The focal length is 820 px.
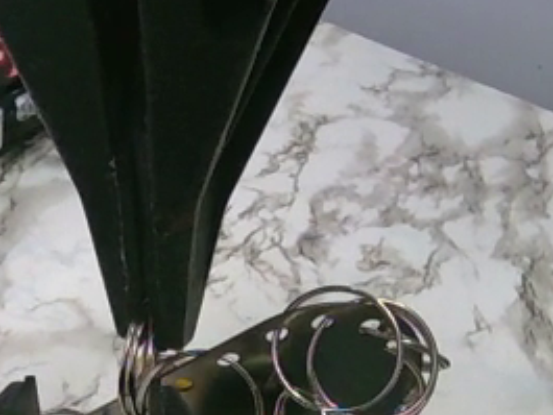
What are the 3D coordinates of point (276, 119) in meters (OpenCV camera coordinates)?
(-0.002, -0.057, 0.560)

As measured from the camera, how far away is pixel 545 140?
0.634m

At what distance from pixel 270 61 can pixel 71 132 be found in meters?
0.045

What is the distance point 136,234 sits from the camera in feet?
0.446

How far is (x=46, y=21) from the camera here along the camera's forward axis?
0.340 ft

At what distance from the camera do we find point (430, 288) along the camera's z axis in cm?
45.4

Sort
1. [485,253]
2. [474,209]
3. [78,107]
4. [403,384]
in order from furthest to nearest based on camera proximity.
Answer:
[474,209], [485,253], [403,384], [78,107]

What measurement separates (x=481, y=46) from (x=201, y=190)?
2.087 feet

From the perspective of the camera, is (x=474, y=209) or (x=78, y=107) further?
(x=474, y=209)

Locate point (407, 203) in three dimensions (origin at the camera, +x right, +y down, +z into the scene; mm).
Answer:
(77, -1, 517)

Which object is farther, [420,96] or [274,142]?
[420,96]

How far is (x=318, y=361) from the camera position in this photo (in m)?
0.151

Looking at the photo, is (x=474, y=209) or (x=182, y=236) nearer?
(x=182, y=236)

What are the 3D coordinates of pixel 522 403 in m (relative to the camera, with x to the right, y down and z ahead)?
(0.114, 0.093, 0.399)

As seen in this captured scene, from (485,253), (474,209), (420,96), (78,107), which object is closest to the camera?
(78,107)

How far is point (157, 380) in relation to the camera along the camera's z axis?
0.148 m

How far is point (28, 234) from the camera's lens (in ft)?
1.312

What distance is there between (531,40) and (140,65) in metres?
0.642

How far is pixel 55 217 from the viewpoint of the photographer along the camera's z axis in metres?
0.417

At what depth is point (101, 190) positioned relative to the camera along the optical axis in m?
0.127

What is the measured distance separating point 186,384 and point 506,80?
2.059 ft

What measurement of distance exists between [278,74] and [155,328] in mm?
52

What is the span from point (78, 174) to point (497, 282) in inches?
15.07
